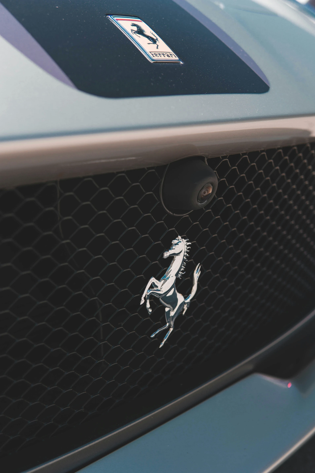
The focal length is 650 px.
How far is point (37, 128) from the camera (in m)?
0.40
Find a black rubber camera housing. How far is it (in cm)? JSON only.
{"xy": [188, 185], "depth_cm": 46.7}
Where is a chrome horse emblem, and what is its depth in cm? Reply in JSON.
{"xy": [169, 286], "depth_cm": 51.1}
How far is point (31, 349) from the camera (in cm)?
46.5
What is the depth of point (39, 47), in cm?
43.3
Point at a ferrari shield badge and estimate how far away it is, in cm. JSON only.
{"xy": [145, 39], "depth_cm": 48.4}
